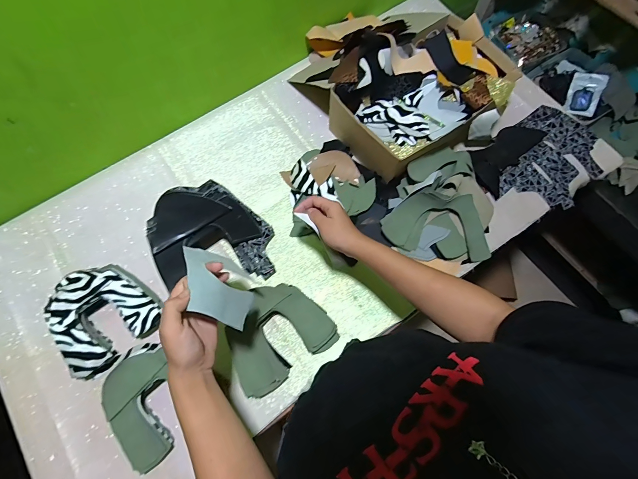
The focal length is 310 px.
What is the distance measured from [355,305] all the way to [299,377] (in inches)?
6.12

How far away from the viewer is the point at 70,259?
1.964 ft

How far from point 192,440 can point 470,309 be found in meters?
0.334

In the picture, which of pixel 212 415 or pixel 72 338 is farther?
pixel 72 338

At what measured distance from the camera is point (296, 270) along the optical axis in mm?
591

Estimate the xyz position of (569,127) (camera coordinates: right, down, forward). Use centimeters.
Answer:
(52.3, -23.4, 65.3)

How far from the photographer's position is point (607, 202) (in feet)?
2.432

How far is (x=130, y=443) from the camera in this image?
470 millimetres

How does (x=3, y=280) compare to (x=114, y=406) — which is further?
(x=3, y=280)

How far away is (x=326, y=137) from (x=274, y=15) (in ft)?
0.838

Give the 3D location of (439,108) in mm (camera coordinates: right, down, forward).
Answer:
(235, -256, 611)

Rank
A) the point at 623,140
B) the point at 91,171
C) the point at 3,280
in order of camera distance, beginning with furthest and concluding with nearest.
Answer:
the point at 623,140 → the point at 91,171 → the point at 3,280

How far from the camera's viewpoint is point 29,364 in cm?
52.4

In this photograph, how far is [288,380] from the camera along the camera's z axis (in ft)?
1.725

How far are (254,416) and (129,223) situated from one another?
0.437 metres

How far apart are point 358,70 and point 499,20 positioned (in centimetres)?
65.7

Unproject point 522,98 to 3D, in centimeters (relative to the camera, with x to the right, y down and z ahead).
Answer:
(45.0, -31.3, 69.2)

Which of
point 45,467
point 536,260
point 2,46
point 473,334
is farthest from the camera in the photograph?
point 536,260

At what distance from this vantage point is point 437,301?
395 millimetres

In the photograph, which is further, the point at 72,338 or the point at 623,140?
the point at 623,140

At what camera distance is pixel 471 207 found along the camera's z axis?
1.913 ft

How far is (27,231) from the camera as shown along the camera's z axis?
605 mm

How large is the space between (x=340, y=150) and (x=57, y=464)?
2.348 feet
